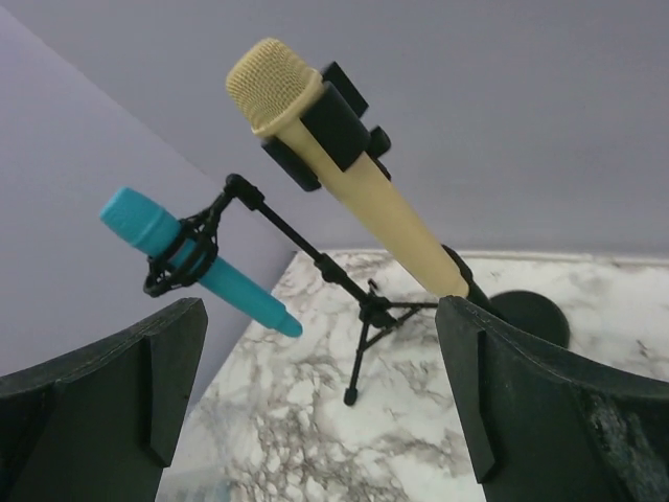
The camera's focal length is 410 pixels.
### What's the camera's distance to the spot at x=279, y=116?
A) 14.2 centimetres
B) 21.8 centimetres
B

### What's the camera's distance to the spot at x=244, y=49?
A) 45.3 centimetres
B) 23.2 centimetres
A

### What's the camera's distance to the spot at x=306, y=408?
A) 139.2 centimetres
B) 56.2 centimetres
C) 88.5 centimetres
B

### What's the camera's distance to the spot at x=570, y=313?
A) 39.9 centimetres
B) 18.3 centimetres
A

